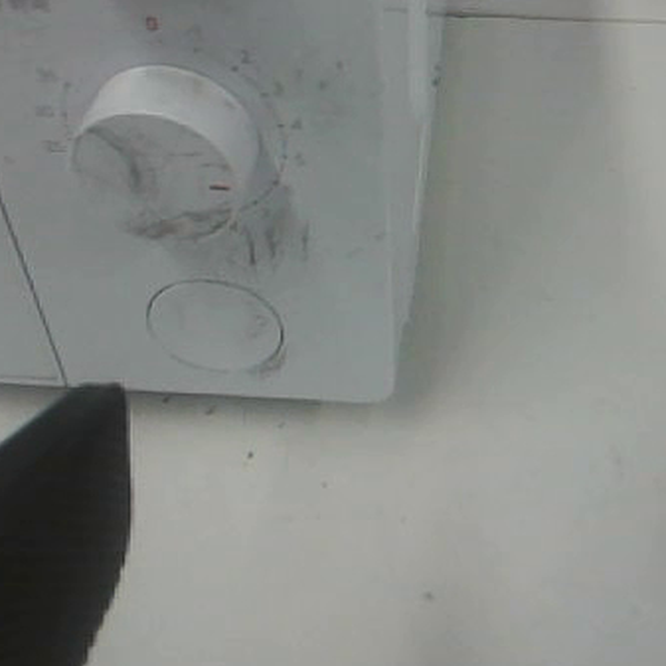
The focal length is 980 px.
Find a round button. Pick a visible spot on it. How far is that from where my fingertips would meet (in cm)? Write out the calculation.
Where the fingertips would meet: at (416, 453), depth ≈ 12.0 cm
Round button: at (214, 325), depth ≈ 25.9 cm
Forward = object depth - fingertip depth = 25.9 - 12.0 = 13.9 cm
Right of the fingertips ≈ -5.3 cm
Down from the fingertips ≈ 0.2 cm
Distance = √(forward² + right² + down²) = √(13.9² + (-5.3)² + 0.2²) = 14.9 cm
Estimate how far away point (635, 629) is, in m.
0.25
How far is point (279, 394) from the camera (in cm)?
27.6
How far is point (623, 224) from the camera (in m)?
0.36
